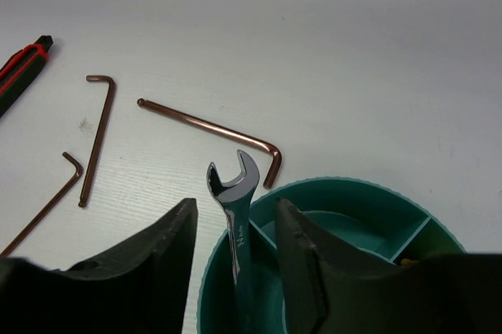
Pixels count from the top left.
I'd like the distance from the camera to the wrench.
Options: 17.1 centimetres | 57.7 centimetres | 25.7 centimetres | 38.5 centimetres
-> 17.1 centimetres
Can you confirm the jaws are lined up with the wrench to within 3 centimetres?
Options: No | Yes
-> Yes
